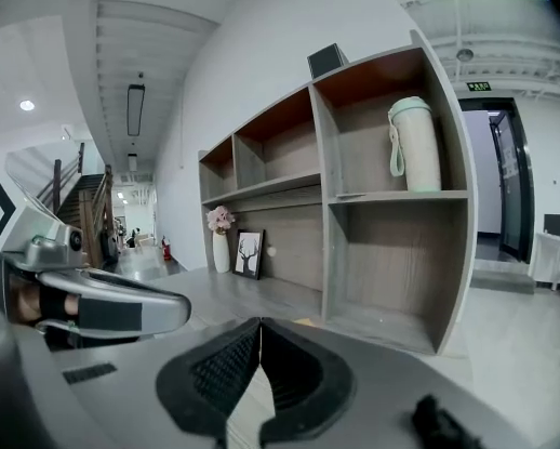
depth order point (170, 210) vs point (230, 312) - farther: Point (170, 210).
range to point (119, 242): 3.08 metres.
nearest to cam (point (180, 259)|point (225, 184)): Point (225, 184).
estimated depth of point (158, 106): 1.89 metres.
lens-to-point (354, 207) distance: 0.41 metres.
